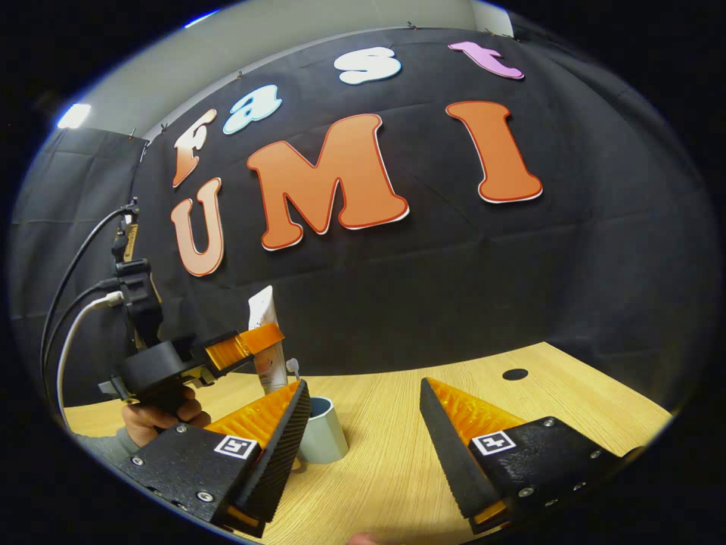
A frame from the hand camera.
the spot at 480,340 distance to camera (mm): 507
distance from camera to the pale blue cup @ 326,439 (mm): 224
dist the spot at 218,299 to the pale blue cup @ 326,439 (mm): 636
